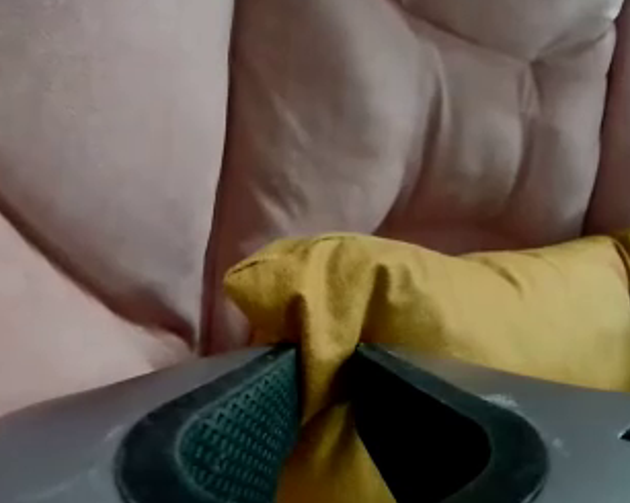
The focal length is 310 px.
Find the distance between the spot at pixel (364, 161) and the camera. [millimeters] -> About 157 millimeters from the camera.
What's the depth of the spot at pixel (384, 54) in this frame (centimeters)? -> That's 13.7 centimeters.
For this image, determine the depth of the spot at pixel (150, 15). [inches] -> Its depth is about 2.7 inches.
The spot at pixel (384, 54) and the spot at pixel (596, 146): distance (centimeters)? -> My estimate is 24.3 centimeters.
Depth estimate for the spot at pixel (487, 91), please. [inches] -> 6.9 inches, roughly.
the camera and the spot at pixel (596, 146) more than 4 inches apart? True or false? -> true
